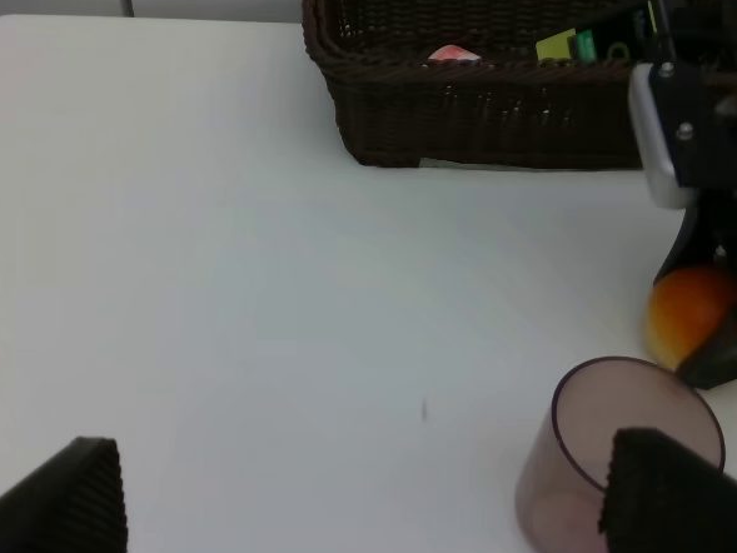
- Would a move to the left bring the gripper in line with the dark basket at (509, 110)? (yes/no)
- no
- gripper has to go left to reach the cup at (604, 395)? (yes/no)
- no
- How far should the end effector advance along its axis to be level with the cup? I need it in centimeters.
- 19 cm
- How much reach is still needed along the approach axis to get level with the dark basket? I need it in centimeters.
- 39 cm
